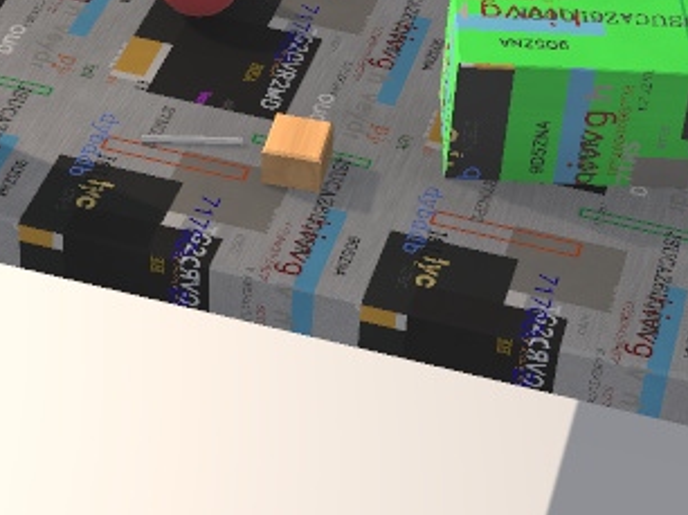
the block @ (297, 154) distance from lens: 0.967 m.
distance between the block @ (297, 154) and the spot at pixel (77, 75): 0.131 m.
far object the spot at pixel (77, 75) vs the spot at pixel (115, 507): The spot at pixel (115, 507).
